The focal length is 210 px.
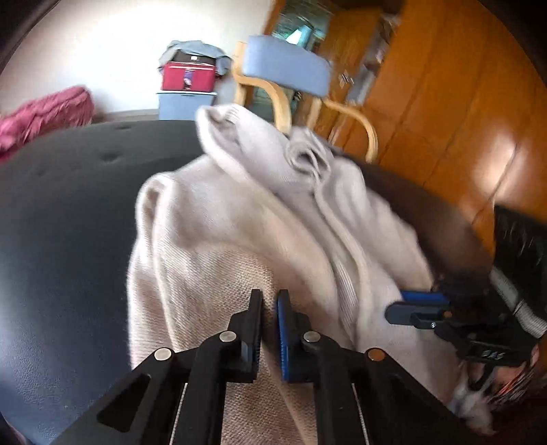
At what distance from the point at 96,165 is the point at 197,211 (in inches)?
9.25

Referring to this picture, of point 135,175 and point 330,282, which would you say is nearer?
point 330,282

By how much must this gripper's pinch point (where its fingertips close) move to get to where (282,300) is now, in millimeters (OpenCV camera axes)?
(7, -2, -22)

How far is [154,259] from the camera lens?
13.2cm

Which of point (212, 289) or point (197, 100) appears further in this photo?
point (197, 100)

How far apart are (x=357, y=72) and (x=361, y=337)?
7.949 feet

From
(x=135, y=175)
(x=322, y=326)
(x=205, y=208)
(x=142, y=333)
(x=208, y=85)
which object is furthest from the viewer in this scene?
(x=208, y=85)

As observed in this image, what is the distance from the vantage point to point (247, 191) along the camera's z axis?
197mm

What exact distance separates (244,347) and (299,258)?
3.41 inches

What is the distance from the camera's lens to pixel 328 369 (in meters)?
0.061

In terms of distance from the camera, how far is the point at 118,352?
0.098m

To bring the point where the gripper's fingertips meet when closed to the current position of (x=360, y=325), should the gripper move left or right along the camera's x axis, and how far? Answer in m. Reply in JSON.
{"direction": "right", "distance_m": 0.062}

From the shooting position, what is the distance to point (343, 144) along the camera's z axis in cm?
161.8

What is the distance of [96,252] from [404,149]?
152.7 centimetres

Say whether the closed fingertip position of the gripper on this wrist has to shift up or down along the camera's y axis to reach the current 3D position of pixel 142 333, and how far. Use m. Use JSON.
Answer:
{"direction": "down", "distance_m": 0.021}

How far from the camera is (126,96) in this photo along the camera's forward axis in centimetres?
149.4

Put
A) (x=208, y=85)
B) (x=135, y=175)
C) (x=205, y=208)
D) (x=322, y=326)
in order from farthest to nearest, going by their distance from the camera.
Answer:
1. (x=208, y=85)
2. (x=135, y=175)
3. (x=205, y=208)
4. (x=322, y=326)

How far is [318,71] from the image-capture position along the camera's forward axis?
2.409ft

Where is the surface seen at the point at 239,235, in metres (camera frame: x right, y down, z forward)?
(-0.024, -0.003, 0.164)

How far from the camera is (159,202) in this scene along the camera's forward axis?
16.8 cm

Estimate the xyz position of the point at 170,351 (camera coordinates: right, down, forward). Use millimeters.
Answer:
(-39, 44, 68)

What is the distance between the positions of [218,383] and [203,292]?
0.071 meters

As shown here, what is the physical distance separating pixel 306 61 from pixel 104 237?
1.000 meters

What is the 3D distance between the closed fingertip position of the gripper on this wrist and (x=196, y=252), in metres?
0.056

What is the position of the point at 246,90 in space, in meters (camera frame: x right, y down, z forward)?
(-0.090, -0.582, 0.674)

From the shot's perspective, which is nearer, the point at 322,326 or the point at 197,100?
the point at 322,326

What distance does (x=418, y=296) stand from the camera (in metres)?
0.124
